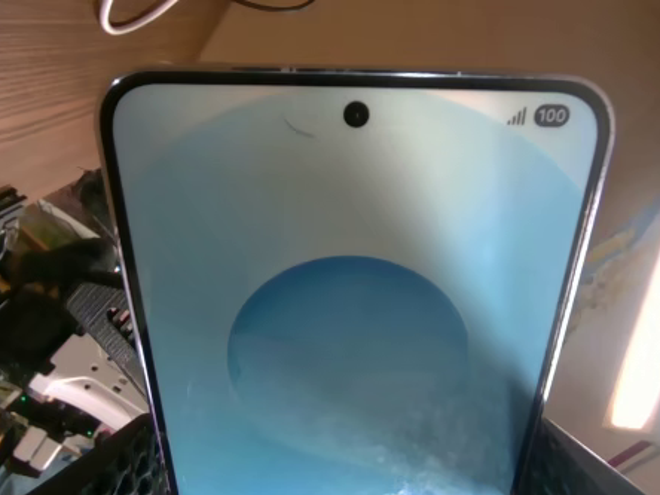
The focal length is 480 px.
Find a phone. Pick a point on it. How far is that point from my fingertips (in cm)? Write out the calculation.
Where the fingertips would meet: pixel (339, 439), depth ≈ 9.5 cm
Phone: pixel (354, 207), depth ≈ 7.1 cm
Forward = object depth - fingertip depth = 7.1 - 9.5 = -2.4 cm
Right of the fingertips ≈ 0.2 cm
Down from the fingertips ≈ -4.3 cm
Distance = √(forward² + right² + down²) = √((-2.4)² + 0.2² + (-4.3)²) = 4.9 cm
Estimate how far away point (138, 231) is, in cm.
7.3
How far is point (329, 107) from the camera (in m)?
0.066
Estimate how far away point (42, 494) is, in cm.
6.2
